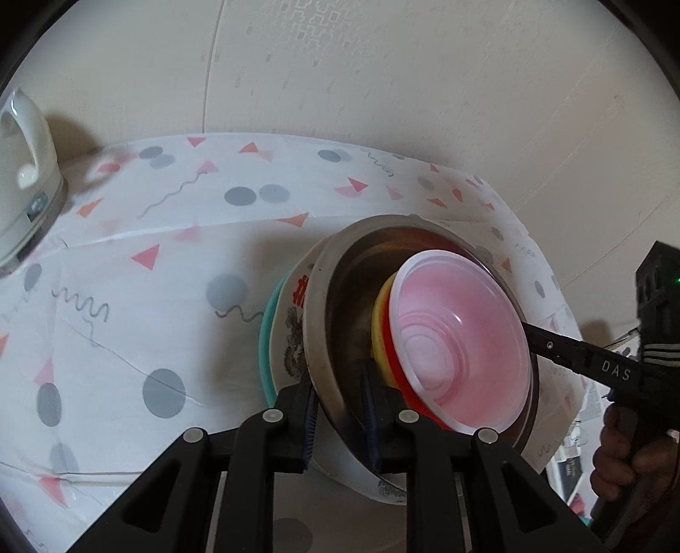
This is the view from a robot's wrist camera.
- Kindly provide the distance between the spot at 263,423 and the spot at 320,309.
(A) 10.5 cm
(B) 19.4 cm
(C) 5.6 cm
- C
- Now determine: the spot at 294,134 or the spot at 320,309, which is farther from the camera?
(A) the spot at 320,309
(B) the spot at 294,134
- B
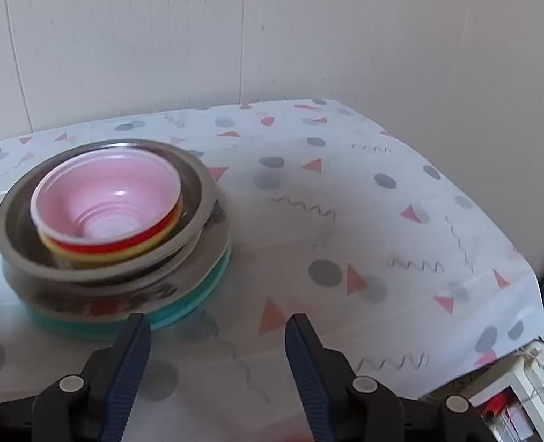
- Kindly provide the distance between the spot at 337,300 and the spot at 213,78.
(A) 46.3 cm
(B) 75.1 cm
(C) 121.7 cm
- A
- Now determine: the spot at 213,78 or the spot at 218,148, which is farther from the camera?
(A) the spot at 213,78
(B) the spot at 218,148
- A
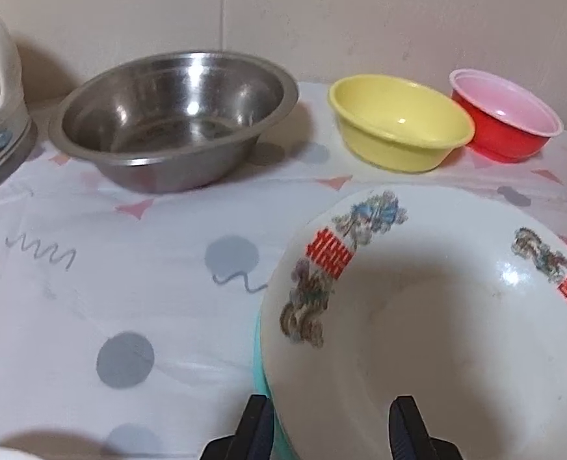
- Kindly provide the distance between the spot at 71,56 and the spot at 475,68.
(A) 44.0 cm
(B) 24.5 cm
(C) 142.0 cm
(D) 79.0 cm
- A
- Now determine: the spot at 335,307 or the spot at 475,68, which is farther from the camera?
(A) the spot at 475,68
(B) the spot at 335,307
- A
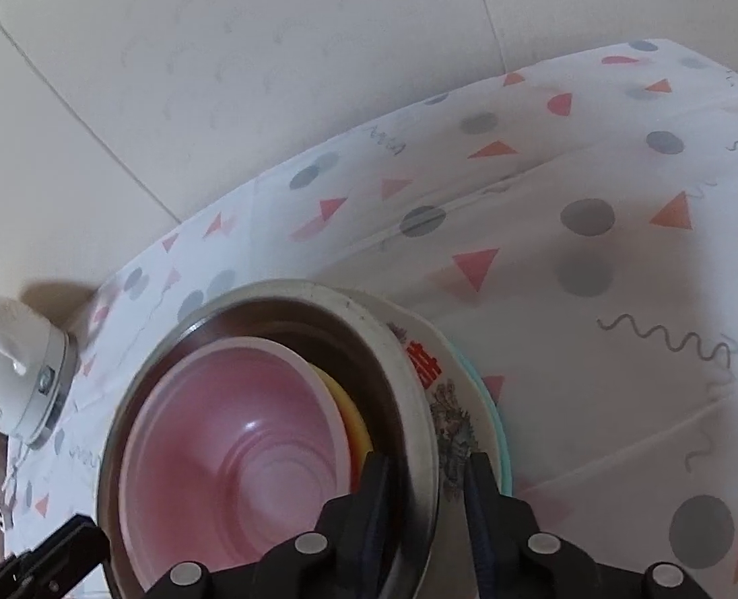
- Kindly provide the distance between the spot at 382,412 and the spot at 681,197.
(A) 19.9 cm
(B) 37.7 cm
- A
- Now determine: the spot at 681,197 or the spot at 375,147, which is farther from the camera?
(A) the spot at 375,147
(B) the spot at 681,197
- A
